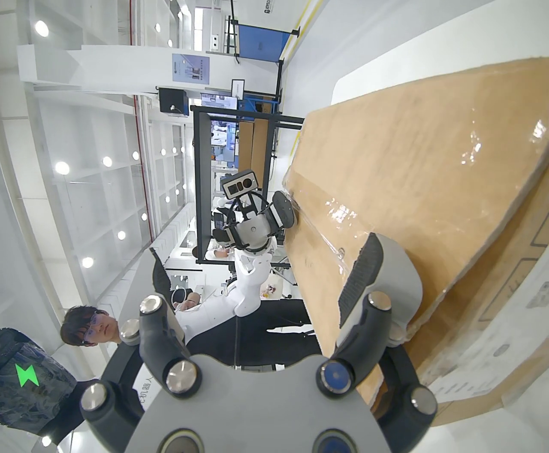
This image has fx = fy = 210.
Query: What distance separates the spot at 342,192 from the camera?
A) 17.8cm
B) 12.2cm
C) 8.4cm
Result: A) 17.8cm
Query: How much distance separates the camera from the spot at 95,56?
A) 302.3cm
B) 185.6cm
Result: A) 302.3cm
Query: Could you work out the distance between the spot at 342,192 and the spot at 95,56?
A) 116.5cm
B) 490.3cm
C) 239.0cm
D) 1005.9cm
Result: B) 490.3cm
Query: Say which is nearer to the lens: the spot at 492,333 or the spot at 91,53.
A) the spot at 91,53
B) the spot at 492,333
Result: B) the spot at 492,333
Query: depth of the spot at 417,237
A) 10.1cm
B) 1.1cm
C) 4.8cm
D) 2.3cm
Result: A) 10.1cm
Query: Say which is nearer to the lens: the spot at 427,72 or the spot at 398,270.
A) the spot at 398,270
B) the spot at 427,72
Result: A) the spot at 398,270
